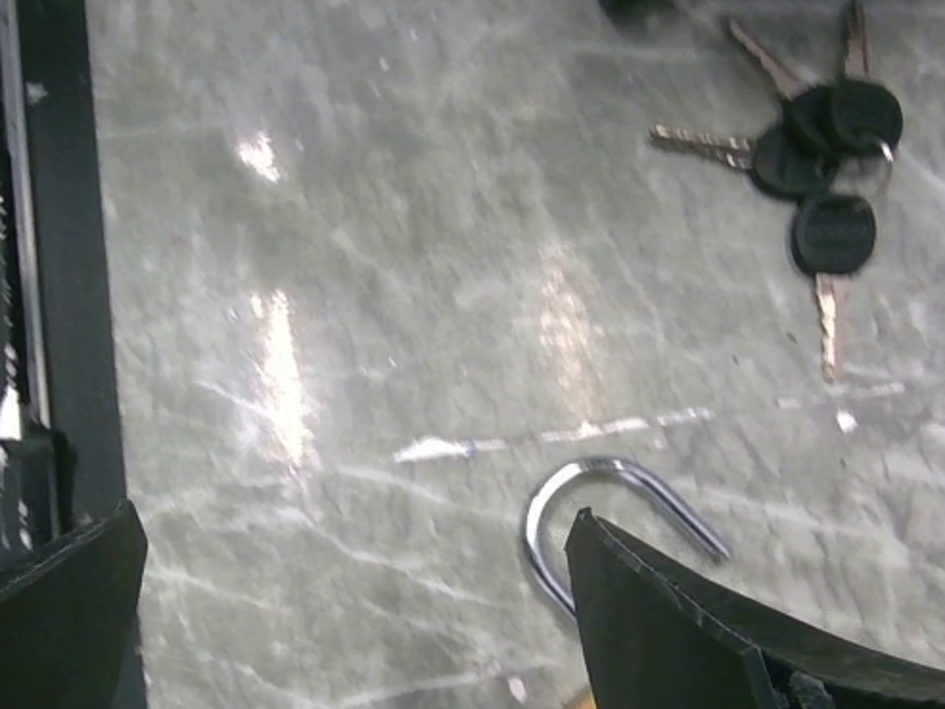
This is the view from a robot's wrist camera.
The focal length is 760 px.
To line the gripper up with the thin key at (865, 117), it needs to move 164 mm to the right.
Depth-wise, along the approach, the thin key at (865, 117) lies in front of the fingers by 158 mm.
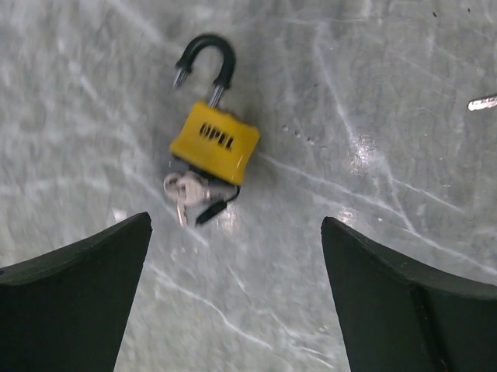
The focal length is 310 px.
To line the gripper up with the yellow padlock at (214, 141), it needs to move 14 mm to the left.
Depth-wise, along the approach, the yellow padlock at (214, 141) lies in front of the fingers by 54 mm.
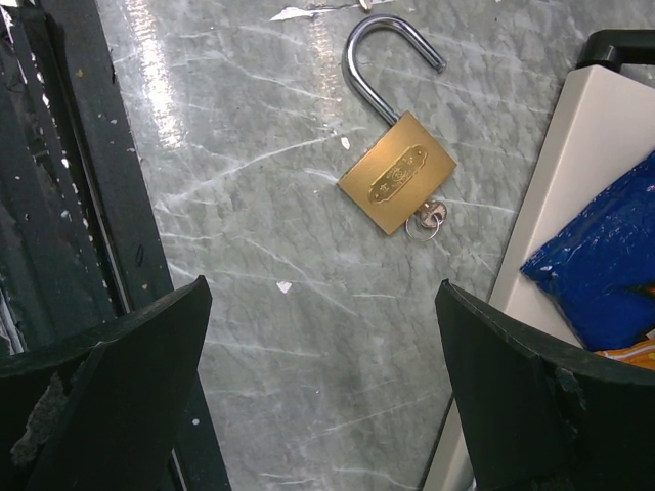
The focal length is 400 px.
To line the gripper up with the brass padlock, it needs to move 45 mm to the right.
Depth-wise, along the approach, the brass padlock lies in front of the fingers by 121 mm.
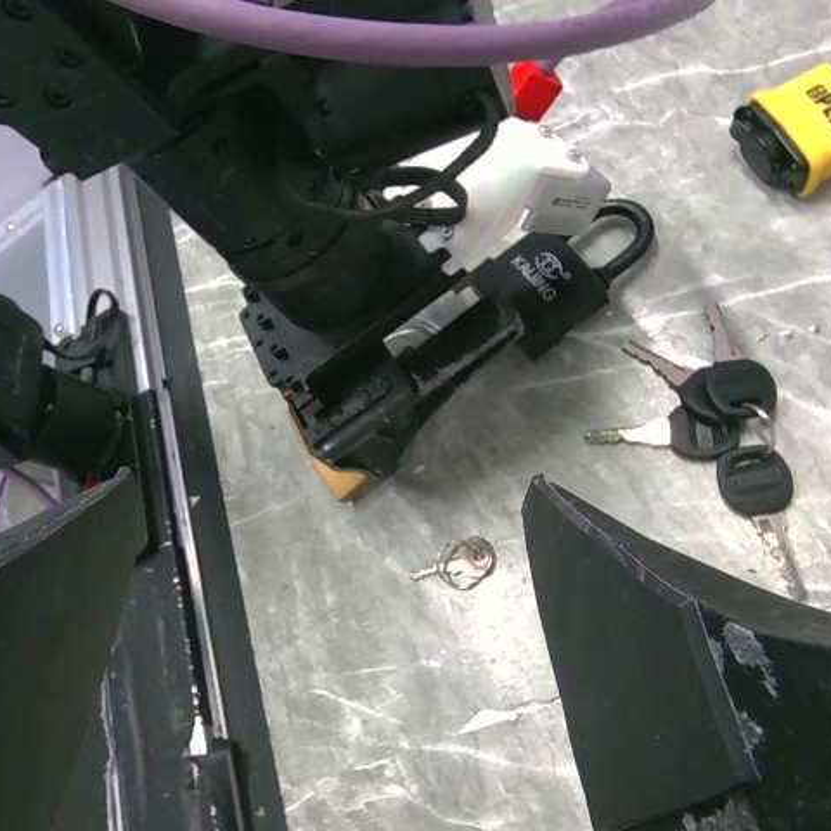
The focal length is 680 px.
To line the gripper up with the yellow padlock at (812, 128), it needs to move 200 mm to the right.
Depth-wise, along the approach, the yellow padlock at (812, 128) lies in front of the fingers by 198 mm.
